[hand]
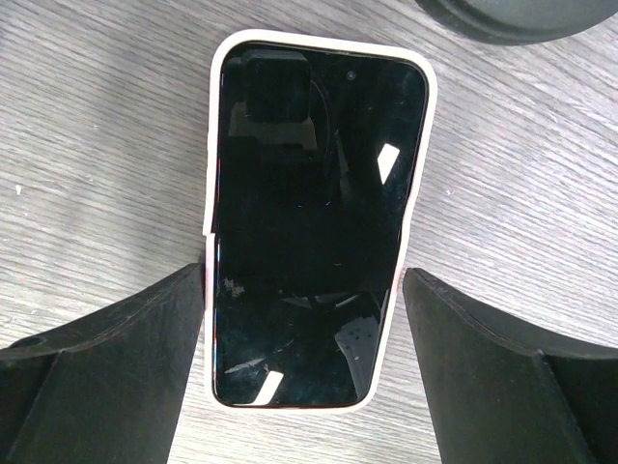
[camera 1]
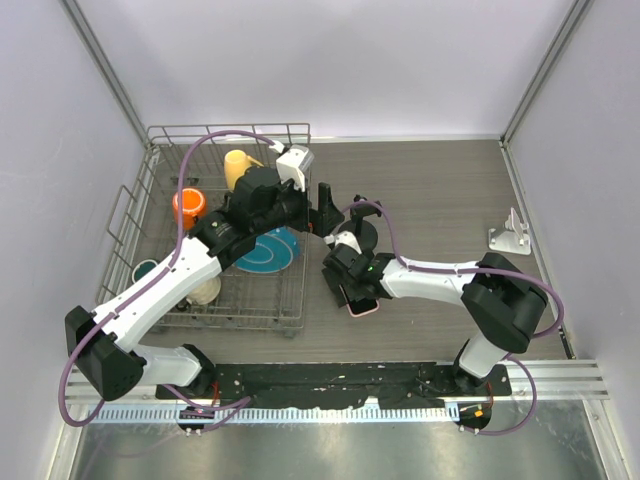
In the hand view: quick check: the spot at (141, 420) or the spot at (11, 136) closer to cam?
the spot at (141, 420)
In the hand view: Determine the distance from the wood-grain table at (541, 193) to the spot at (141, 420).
17 cm
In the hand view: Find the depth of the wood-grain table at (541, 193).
16 cm
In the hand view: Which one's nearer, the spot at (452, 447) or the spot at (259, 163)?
the spot at (452, 447)
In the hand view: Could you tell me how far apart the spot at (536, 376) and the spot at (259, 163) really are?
10 cm
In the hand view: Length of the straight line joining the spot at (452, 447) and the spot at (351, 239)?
7 cm
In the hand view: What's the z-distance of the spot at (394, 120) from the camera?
13 cm
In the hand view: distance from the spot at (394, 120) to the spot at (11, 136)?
13 cm
